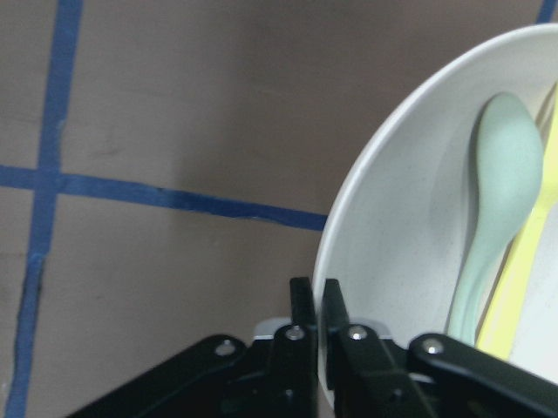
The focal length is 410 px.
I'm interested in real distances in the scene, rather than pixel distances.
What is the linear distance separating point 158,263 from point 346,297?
0.11m

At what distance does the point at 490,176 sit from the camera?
165 millimetres

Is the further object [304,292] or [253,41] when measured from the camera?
[253,41]

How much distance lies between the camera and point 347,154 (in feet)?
0.76

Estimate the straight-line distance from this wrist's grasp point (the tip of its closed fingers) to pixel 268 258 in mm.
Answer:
82

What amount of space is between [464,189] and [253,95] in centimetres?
11.1

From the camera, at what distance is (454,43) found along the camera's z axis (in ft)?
0.76

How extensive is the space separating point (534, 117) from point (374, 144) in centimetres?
8.7

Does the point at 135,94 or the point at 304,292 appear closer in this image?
the point at 304,292

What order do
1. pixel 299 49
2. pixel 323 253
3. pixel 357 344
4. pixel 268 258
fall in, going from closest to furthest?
pixel 357 344 → pixel 323 253 → pixel 299 49 → pixel 268 258

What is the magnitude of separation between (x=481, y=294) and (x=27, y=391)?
0.24 meters

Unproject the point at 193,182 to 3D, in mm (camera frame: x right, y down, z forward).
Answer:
(-48, -13, 214)

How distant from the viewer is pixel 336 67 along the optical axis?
8.54 inches

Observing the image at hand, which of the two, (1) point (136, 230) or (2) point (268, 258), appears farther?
(2) point (268, 258)

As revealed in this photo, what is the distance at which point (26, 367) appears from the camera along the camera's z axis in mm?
218

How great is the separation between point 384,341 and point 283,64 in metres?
0.15

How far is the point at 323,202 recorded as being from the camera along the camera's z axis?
0.24 meters

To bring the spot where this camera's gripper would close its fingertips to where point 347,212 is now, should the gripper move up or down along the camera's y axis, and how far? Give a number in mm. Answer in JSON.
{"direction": "up", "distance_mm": 37}

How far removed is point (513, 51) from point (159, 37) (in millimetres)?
150

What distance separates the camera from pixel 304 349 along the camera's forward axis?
0.11 meters

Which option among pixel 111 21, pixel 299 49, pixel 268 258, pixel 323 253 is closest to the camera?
pixel 323 253

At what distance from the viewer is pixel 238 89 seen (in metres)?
0.21

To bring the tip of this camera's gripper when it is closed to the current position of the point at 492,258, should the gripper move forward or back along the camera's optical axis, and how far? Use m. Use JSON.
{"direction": "forward", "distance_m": 0.019}

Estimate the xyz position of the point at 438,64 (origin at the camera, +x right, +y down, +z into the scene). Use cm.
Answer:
(8.7, -8.2, 23.2)

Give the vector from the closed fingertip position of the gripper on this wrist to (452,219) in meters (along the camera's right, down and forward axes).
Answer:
(0.061, -0.033, 0.017)

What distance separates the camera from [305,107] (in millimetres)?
219

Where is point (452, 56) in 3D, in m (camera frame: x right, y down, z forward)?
(0.095, -0.087, 0.233)
